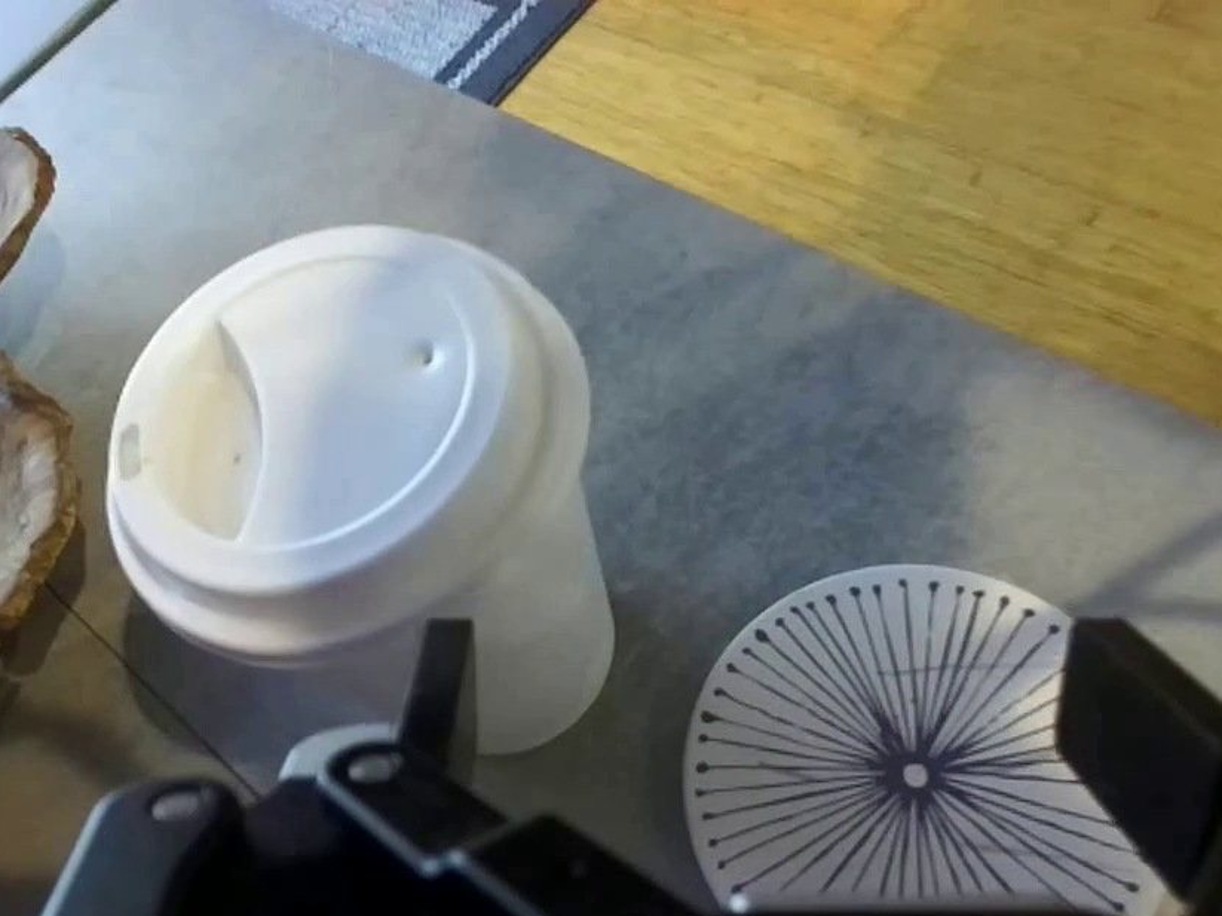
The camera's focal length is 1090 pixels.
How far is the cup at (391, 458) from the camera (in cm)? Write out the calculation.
Physical size: about 7.9 cm
Opposite edges: (312, 669), (472, 247)
Apparent size = sqrt((472 - 312)^2 + (669 - 247)^2) = 451 px
Distance from the camera = focal length * physical size / apparent size = 1090 * 7.9 / 451 = 19.1 cm
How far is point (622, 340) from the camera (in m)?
0.325
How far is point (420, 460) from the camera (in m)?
0.177
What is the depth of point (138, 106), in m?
0.439
